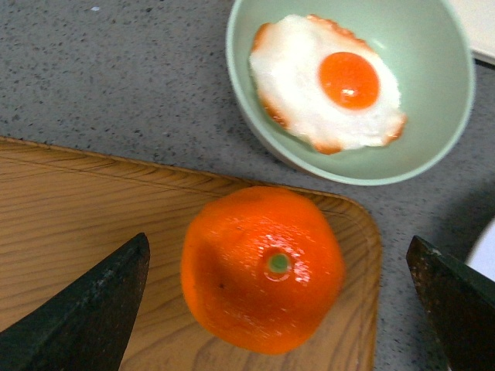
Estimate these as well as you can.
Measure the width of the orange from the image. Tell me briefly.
Side to side, the width of the orange is about 0.066 m.

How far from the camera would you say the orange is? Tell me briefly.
In this image, the depth of the orange is roughly 0.113 m.

